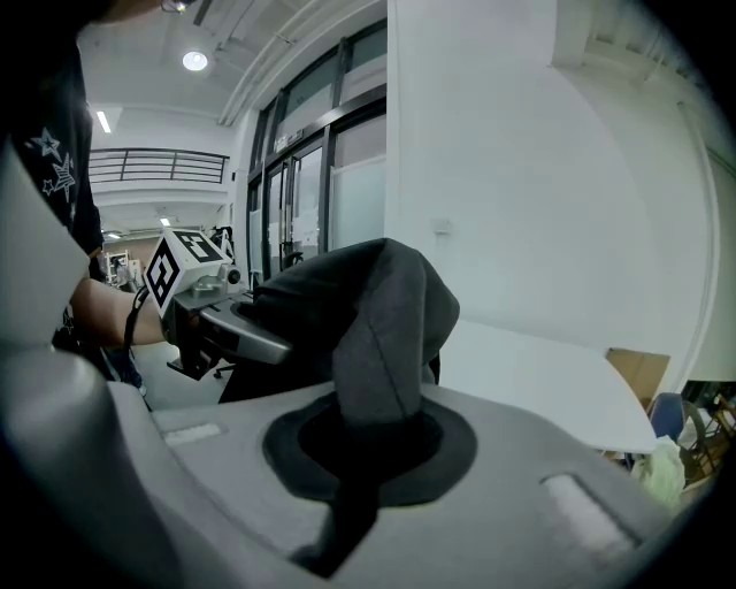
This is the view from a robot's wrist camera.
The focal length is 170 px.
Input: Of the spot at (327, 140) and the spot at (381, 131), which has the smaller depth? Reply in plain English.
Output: The spot at (381, 131) sits closer.
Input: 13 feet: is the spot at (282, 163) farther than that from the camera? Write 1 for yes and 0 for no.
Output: 0
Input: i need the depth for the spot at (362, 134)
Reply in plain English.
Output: Roughly 4.6 feet.
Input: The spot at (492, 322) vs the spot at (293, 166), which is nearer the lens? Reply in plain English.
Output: I'd say the spot at (492, 322).
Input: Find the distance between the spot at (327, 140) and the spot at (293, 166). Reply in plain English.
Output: approx 2.3 feet
